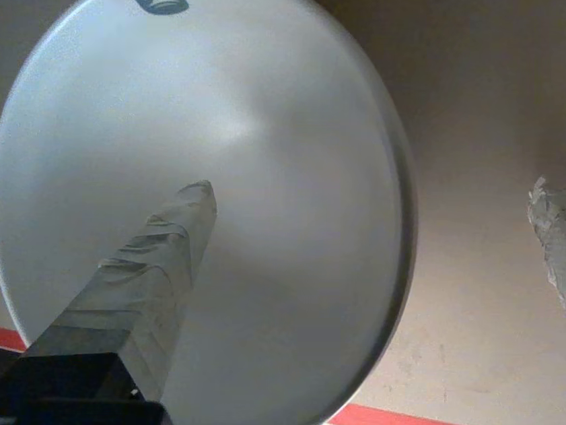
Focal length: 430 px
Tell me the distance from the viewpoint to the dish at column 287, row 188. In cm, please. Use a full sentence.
The dish at column 287, row 188 has a depth from the camera of 14.7cm.
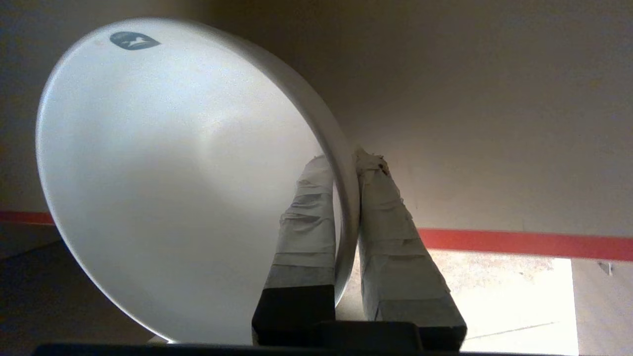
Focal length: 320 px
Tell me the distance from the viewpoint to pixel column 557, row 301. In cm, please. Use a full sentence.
Pixel column 557, row 301 has a depth from the camera of 57.5cm.
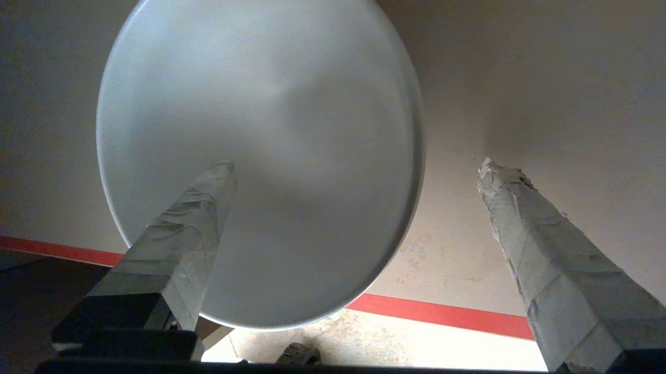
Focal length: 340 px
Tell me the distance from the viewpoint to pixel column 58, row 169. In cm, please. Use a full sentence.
Pixel column 58, row 169 has a depth from the camera of 22.1cm.
